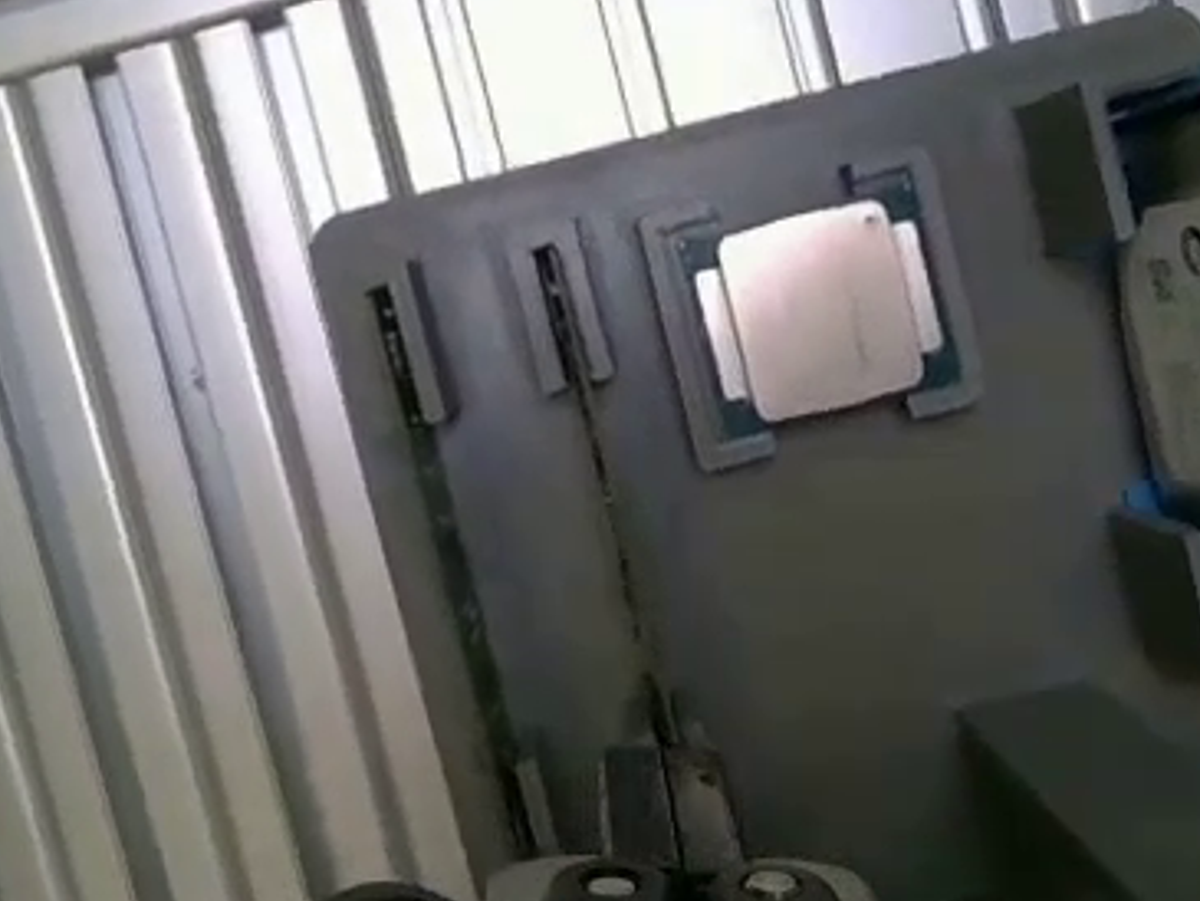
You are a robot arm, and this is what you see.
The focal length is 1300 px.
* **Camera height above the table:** 30.2 centimeters
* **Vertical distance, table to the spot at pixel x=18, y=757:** 0.0 centimeters
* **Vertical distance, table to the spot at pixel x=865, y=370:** 2.3 centimeters
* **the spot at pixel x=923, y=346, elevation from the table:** 2.1 centimeters
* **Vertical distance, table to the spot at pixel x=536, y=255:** 3.0 centimeters
